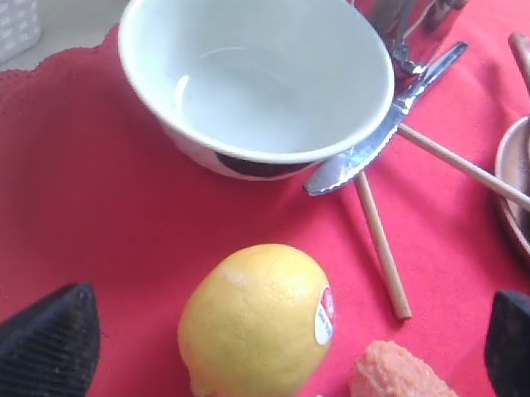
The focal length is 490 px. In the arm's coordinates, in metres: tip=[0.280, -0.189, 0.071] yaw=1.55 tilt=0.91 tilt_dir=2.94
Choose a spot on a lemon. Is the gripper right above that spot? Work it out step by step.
Lemon: pixel (255, 328)
Going straight down, the gripper lands at: (265, 360)
Error right in the image ≈ -0.004 m
Error up in the image ≈ 0.009 m
Image right, in the arm's axes = (cos(yaw), sin(yaw)) = (cos(1.55), sin(1.55)) = (0.021, 1.000)
Image up, in the arm's axes = (-sin(yaw), cos(yaw)) = (-1.000, 0.021)
Move = error right * image right + error up * image up = -0.004 * (0.021, 1.000) + 0.009 * (-1.000, 0.021) = (-0.009, -0.004) m
New position = tip + move = (0.280, -0.189) + (-0.009, -0.004) = (0.271, -0.193) m
Length of the move = sqrt((-0.009)^2 + (-0.004)^2) = 0.010 m
Lined up (within 0.02 m)? 0.010 < 0.02, so yes
